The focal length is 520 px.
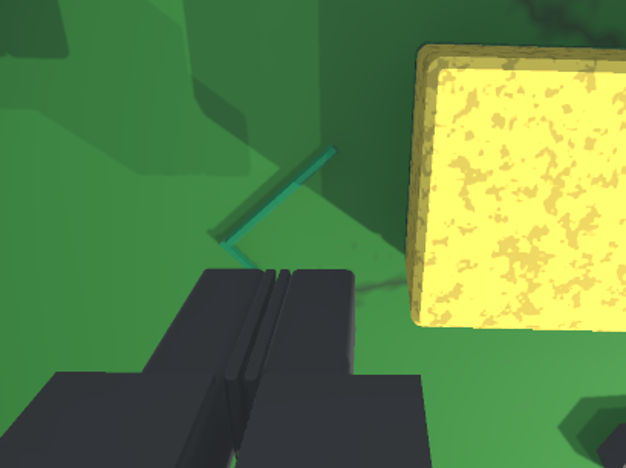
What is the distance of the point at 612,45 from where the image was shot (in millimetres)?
125

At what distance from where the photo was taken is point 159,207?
0.159m

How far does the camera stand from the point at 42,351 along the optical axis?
0.187m

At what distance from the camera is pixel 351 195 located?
0.494 feet

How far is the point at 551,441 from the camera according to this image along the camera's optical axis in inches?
7.15

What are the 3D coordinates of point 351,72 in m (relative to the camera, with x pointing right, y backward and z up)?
(0.011, -0.136, 0.042)

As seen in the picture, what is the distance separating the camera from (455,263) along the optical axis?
114 mm

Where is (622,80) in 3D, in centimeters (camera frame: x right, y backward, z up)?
(6.0, -9.4, 3.0)

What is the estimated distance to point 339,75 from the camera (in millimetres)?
137

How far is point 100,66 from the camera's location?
0.144 m
